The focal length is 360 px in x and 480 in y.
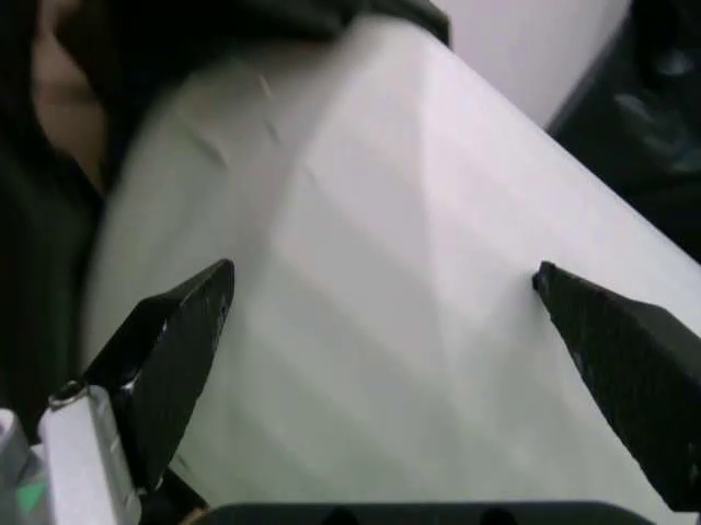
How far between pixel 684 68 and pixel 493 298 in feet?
0.969

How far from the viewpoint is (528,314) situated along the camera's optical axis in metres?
0.120

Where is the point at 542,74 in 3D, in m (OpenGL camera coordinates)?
(0.203, 0.148, -0.363)

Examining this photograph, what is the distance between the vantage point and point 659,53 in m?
0.285

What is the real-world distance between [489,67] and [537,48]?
5.0cm

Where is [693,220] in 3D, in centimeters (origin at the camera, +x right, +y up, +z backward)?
(28.0, 2.7, -28.2)

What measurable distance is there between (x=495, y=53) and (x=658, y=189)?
188 millimetres

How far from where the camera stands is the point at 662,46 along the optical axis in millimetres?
284

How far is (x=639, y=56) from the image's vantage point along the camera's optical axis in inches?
11.49

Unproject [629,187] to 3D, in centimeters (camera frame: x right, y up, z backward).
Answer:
(24.6, 5.1, -30.4)

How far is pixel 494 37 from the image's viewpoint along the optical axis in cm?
38.8

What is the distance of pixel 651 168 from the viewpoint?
294mm

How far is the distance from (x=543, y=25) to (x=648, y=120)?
124 mm

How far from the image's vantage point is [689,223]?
28.4cm

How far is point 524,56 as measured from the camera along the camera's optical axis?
37.2cm

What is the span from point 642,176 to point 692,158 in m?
0.031

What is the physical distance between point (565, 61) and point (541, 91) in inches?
1.09

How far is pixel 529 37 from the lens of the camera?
36.6 cm
